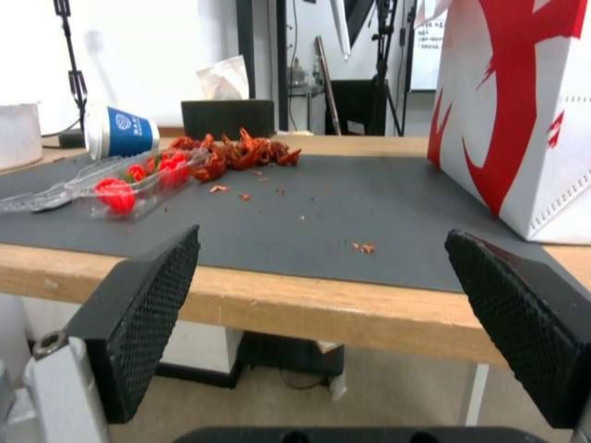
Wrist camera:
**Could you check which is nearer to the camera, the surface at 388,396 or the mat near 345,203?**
The mat near 345,203 is closer.

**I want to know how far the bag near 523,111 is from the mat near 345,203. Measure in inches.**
About 7.4 inches apart.

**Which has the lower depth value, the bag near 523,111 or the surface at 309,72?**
The bag near 523,111.

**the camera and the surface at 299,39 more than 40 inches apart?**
yes

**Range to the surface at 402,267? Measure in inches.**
Estimated at 9.5 inches.

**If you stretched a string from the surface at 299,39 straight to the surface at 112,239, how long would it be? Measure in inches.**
101.8 inches or so.

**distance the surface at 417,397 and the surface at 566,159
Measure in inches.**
Looks like 40.9 inches.

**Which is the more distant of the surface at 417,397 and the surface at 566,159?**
The surface at 417,397, I'd say.

